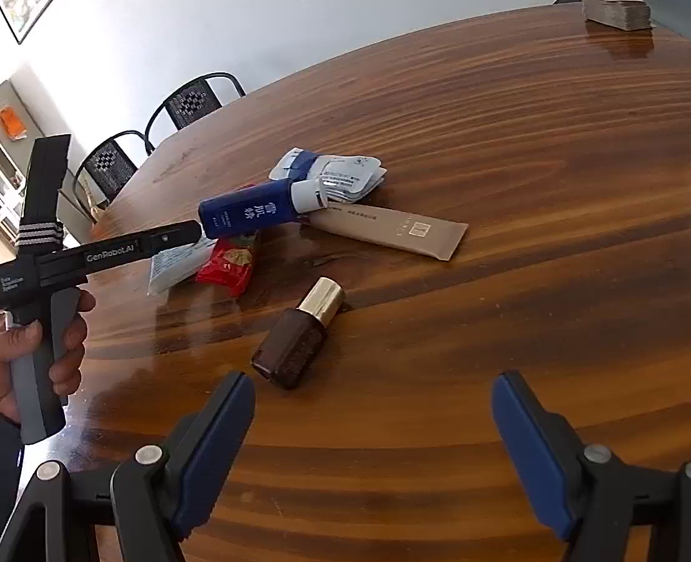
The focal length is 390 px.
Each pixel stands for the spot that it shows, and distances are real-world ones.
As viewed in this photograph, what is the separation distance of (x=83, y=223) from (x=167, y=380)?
320.1 cm

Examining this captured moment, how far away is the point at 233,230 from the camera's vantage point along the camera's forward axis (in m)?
0.249

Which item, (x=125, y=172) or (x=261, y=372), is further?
(x=125, y=172)

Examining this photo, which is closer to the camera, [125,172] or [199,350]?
[199,350]

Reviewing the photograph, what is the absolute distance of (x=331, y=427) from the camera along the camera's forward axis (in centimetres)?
16.3

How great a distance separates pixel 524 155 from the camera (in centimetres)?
23.2

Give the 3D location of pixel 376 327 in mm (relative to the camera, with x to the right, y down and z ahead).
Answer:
(15, 23, 190)

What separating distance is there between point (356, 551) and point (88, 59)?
9.144 ft

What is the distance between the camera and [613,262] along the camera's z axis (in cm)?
15.3

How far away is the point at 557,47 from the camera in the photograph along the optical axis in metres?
0.337

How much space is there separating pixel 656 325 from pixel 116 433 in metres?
0.317

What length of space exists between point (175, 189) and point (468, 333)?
0.451m

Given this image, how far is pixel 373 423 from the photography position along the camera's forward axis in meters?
0.156

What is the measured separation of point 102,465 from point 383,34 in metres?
1.885

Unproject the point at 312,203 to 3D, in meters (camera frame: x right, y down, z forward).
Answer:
(-0.021, -0.048, 0.238)

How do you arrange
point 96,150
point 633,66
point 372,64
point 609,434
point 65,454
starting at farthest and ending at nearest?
point 96,150
point 372,64
point 633,66
point 65,454
point 609,434

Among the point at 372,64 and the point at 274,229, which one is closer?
the point at 274,229

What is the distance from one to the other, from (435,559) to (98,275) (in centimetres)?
47.1

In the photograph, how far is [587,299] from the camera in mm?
148

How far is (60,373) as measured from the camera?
21.5cm

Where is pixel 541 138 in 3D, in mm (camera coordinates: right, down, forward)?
(139, -102, 236)

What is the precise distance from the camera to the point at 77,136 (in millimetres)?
2220

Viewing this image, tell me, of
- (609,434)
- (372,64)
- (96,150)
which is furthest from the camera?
(96,150)
